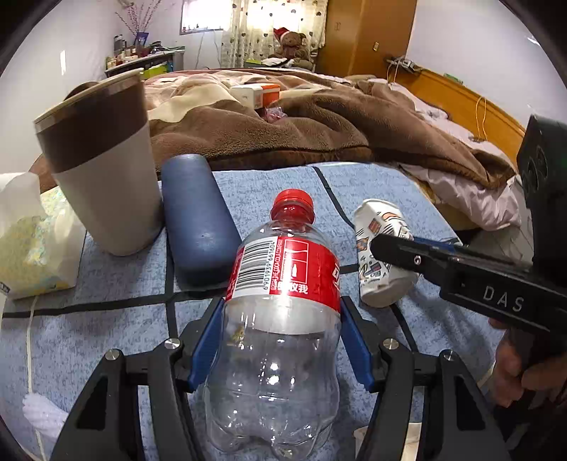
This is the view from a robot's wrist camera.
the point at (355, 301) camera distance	15.1 centimetres
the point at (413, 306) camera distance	15.0 centimetres
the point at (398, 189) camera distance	25.1 centimetres
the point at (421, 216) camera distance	22.3 centimetres
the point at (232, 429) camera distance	6.0 centimetres
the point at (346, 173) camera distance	25.2 centimetres
